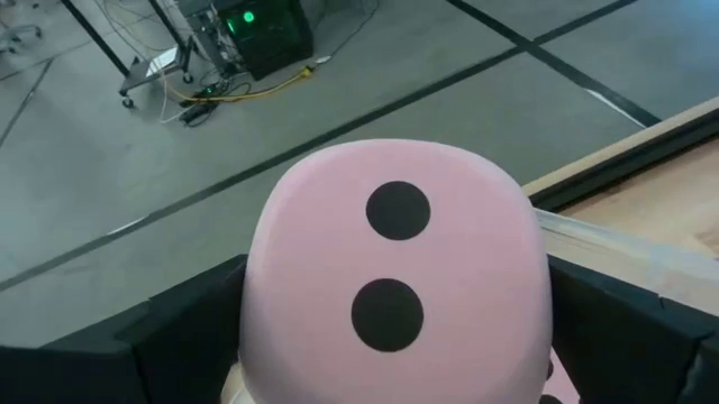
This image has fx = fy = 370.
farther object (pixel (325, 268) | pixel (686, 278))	Pixel (686, 278)
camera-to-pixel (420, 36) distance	2.39 m
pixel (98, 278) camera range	1.70 m
